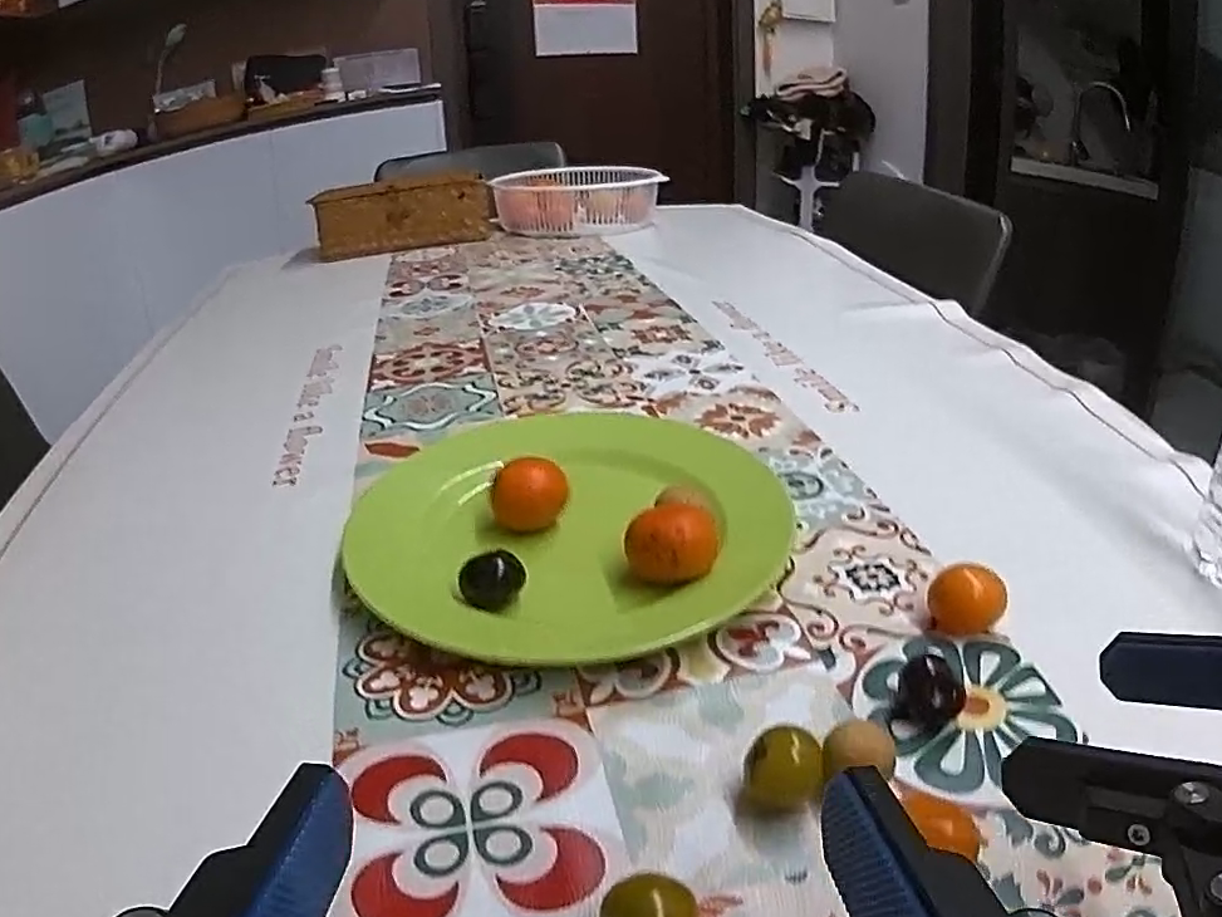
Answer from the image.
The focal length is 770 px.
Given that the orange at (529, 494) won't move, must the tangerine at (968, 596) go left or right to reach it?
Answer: left
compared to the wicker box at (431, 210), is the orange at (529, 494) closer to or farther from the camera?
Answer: closer
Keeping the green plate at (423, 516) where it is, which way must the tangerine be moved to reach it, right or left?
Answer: left
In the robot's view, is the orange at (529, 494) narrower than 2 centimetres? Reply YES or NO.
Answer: NO
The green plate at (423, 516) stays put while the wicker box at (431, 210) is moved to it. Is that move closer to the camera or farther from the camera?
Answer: closer
